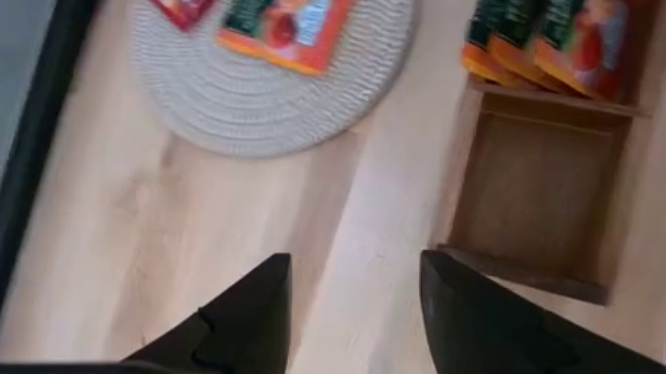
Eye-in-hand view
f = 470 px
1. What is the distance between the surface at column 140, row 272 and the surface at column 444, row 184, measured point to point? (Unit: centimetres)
They're about 20.6 cm apart.
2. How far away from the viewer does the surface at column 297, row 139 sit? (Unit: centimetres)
28.5 cm, roughly.
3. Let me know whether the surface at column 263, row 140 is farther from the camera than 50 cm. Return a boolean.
False
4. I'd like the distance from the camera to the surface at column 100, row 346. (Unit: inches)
The depth is 12.4 in.
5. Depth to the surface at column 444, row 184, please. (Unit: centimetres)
26.6 cm.
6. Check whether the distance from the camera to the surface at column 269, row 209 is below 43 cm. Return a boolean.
True
